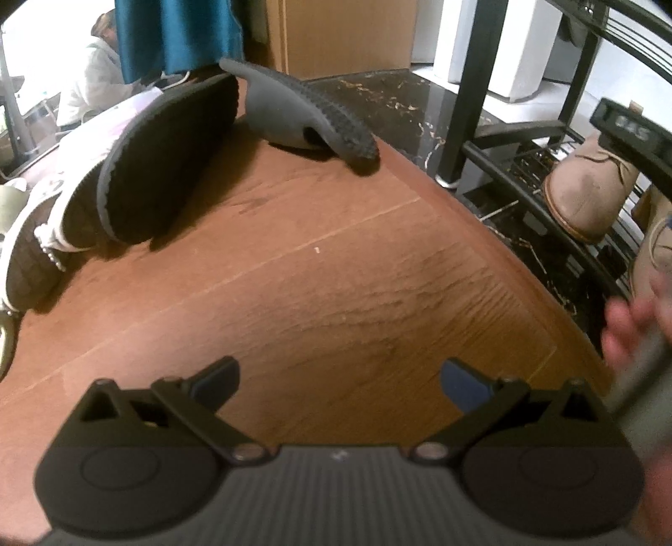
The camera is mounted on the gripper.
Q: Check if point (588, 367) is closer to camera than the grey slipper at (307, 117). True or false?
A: True.
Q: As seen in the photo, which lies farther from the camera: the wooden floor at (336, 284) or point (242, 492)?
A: The wooden floor at (336, 284).
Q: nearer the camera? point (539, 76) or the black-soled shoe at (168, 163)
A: The black-soled shoe at (168, 163).
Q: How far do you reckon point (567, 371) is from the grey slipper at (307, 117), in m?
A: ~0.325 m.
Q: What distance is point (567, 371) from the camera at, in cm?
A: ~19.9 cm.
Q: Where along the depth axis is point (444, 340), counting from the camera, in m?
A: ~0.216 m.
